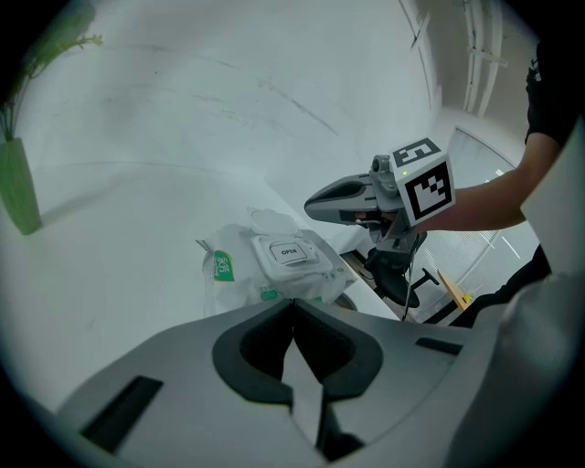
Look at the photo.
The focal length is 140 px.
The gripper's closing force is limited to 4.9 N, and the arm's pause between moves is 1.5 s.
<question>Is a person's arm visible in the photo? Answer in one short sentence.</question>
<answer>Yes, a person's arm is visible.</answer>
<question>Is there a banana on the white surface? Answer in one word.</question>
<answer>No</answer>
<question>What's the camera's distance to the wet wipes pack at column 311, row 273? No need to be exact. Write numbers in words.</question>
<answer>Fifteen centimetres.</answer>
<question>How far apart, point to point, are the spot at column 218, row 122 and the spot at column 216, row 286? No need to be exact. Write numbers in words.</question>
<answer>Forty-seven centimetres.</answer>
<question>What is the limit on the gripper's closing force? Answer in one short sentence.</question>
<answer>The gripper's closing force is limited to 4.9 N.</answer>
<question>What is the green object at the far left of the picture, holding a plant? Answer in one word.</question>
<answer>Vase</answer>
